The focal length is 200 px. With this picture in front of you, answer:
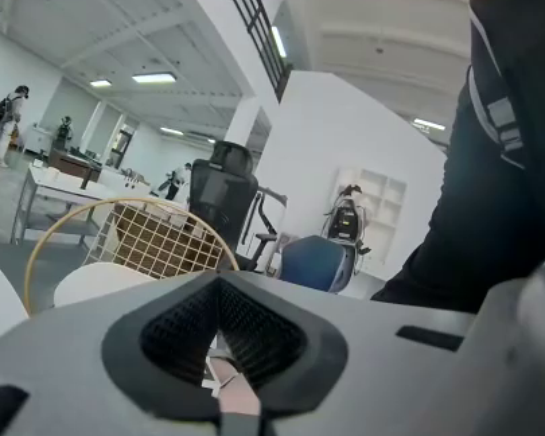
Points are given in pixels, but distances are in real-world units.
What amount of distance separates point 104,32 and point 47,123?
11.064 feet

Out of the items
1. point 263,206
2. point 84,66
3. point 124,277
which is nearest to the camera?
point 124,277

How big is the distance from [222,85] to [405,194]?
10.827ft

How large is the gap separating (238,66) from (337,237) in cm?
219.3

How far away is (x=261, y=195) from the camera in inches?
81.76

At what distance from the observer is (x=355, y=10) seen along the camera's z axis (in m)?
3.215

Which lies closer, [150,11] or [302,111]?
[150,11]

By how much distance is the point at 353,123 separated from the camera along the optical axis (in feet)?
10.108

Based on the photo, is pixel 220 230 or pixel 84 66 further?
pixel 84 66

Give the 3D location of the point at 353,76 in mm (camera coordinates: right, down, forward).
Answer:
(2734, -4143, 5344)

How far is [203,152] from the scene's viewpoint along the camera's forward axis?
607.8cm

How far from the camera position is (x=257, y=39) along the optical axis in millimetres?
2322

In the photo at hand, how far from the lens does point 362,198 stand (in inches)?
84.53

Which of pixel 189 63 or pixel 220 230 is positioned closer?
pixel 220 230

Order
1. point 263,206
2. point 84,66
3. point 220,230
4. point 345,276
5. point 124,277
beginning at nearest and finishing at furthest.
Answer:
point 124,277, point 220,230, point 345,276, point 263,206, point 84,66

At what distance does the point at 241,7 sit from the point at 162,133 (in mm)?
5038

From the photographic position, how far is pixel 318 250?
1376 mm

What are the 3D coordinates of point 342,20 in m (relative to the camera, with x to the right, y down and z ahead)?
(2.069, -4.569, 3.600)

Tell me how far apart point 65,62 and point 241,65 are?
488.4 cm

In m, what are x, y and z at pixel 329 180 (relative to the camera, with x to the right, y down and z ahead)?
(0.858, -0.531, 3.084)

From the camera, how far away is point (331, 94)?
3189mm

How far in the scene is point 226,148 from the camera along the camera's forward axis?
43.13 inches

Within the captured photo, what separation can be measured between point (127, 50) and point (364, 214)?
4.305 m
